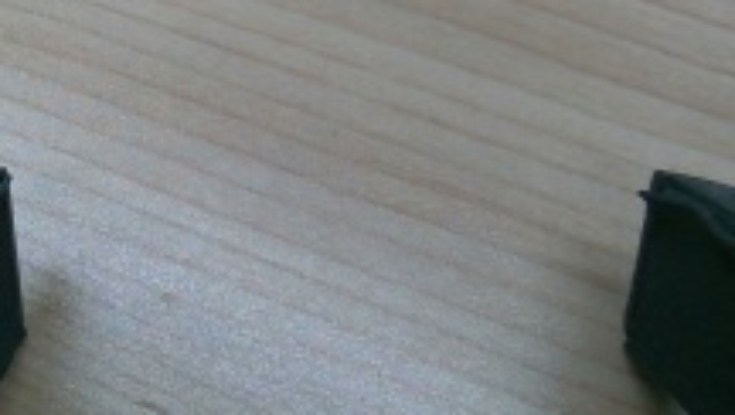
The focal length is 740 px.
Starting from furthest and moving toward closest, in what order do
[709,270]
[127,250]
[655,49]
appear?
1. [655,49]
2. [127,250]
3. [709,270]

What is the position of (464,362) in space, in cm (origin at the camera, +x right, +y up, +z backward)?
(1.2, -2.1, -10.3)

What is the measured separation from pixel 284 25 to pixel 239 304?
0.048 metres

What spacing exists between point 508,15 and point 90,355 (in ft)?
0.282

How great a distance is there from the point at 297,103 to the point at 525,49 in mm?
39

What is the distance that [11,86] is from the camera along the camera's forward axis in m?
0.111

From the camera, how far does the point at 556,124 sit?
0.120m

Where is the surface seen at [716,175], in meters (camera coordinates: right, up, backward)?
(0.052, 0.005, -0.120)

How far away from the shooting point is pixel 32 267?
10.1 centimetres

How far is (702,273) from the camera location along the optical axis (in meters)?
0.080

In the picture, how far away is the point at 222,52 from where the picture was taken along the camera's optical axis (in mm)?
118

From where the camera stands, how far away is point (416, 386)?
0.101m

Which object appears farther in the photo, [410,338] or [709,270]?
[410,338]

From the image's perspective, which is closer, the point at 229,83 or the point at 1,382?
the point at 1,382

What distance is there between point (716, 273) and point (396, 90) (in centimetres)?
5.6

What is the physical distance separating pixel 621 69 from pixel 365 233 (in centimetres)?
5.1

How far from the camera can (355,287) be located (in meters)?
0.105

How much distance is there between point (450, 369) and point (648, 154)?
0.152 feet

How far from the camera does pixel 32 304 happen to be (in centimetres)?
9.8

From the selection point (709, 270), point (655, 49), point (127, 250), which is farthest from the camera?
point (655, 49)

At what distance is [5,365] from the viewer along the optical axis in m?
0.090

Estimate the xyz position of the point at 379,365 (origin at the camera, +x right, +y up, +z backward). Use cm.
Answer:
(0.1, -2.1, -10.2)

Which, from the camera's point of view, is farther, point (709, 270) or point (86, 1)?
point (86, 1)
